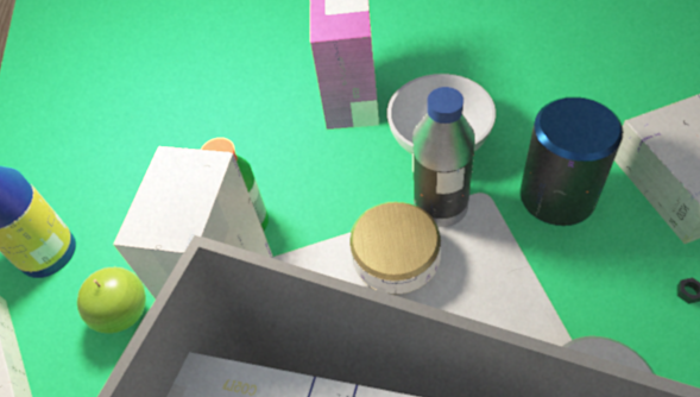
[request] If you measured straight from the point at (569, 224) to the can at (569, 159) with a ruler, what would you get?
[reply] Around 9.9cm
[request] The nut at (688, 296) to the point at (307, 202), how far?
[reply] Around 36.4cm
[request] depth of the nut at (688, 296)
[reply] Around 54.4cm
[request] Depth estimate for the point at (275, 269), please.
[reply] Around 35.4cm
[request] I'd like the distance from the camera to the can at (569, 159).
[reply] Around 52.2cm
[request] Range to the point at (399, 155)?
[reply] Around 67.5cm
